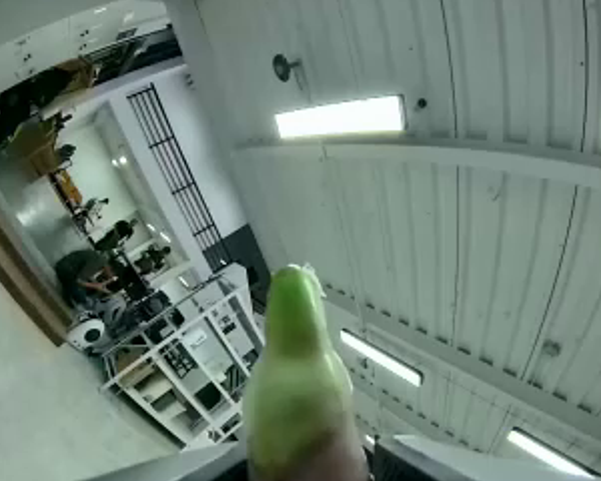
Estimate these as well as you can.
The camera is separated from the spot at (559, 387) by 176.2 centimeters.
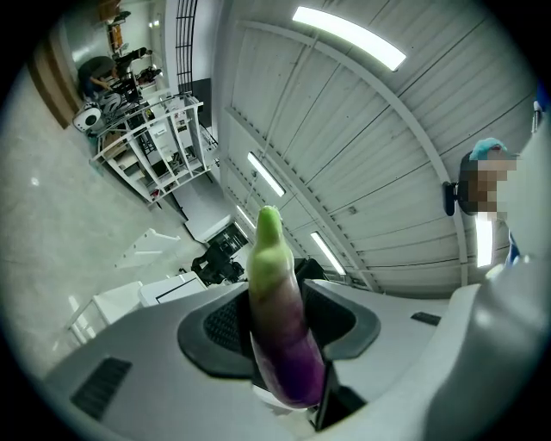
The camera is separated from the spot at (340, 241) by 242.6 centimeters.
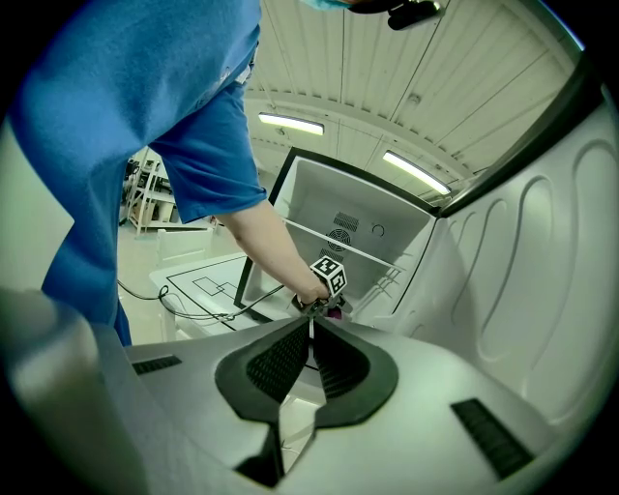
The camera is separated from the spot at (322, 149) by 302.8 centimeters.
